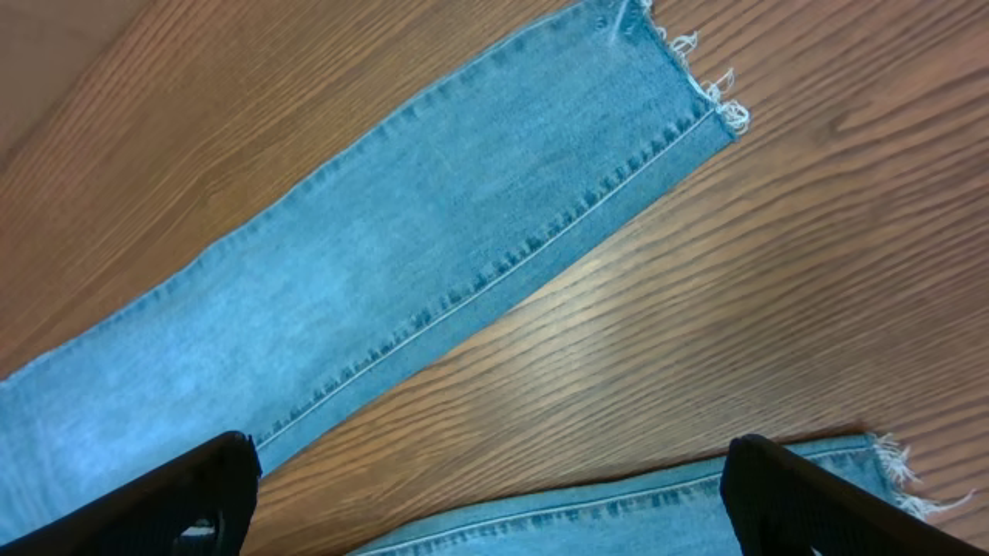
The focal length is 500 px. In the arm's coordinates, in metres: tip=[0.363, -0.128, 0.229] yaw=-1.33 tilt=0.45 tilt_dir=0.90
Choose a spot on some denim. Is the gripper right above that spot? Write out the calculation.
Denim: at (510, 167)
Where the gripper would land: (598, 305)
Error right in the picture: about -0.059 m
Error up in the picture: about 0.090 m
Picture right, in the arm's axes = (cos(yaw), sin(yaw)) = (cos(-1.33), sin(-1.33)) = (0.238, -0.971)
Picture up, in the arm's axes = (-sin(yaw), cos(yaw)) = (0.971, 0.238)
Move = error right * picture right + error up * picture up = -0.059 * (0.238, -0.971) + 0.090 * (0.971, 0.238) = (0.073, 0.079) m
New position = tip + move = (0.363, -0.128) + (0.073, 0.079) = (0.436, -0.049) m
Length of the move = sqrt(0.073^2 + 0.079^2) = 0.108 m
Lined up (within 0.02 m)? 0.108 >= 0.02, so no
